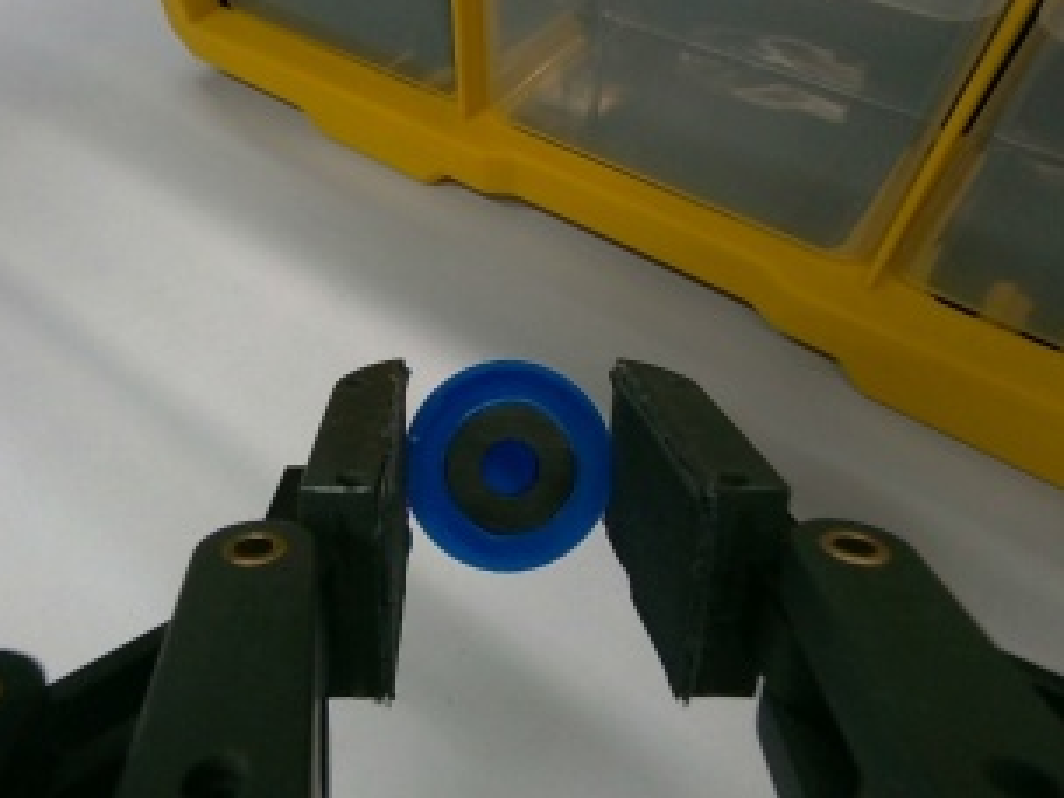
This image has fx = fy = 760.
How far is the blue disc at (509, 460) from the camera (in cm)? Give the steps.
Actual size ≈ 2.4 cm
Edges: (509, 362), (509, 568)
Apparent size = 568 − 362 = 206 px
Distance = focal length × actual size / apparent size = 760 × 2.4 / 206 = 8.9 cm
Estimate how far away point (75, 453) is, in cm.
19.7
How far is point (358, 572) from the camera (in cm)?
7.5
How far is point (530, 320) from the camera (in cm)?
21.0
